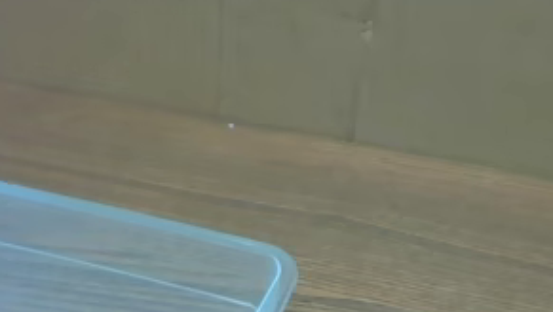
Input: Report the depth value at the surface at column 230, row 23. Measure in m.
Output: About 0.64 m from the camera.
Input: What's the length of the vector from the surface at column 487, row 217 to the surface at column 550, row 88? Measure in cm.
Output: They're about 15 cm apart.
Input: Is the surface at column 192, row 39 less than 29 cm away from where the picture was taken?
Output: No.
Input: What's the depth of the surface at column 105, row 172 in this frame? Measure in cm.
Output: It's 56 cm away.
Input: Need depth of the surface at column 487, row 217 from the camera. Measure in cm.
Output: It's roughly 52 cm from the lens.
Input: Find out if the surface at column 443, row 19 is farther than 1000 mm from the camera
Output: No.
